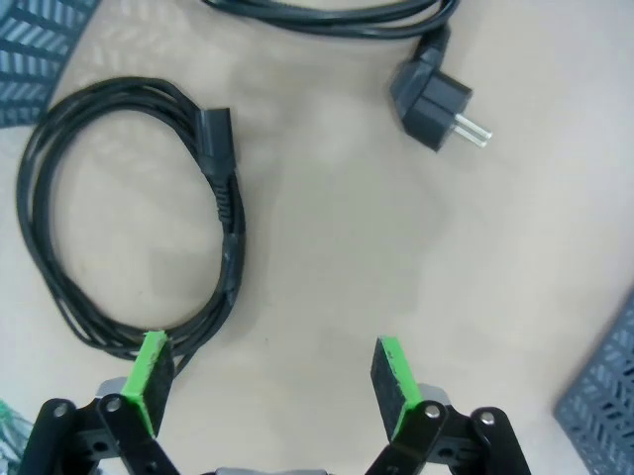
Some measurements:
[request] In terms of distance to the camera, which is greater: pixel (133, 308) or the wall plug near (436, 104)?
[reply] Pixel (133, 308), it's more distant.
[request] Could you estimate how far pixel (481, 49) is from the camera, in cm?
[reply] I'd say 16.7 centimeters.
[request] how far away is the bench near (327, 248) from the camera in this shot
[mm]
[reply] Roughly 197 millimeters from the viewpoint.
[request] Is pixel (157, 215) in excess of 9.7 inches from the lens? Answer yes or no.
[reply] no
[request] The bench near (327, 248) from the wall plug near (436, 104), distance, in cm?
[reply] It's about 9.5 centimeters.
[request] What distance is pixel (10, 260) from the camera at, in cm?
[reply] I'd say 19.7 centimeters.
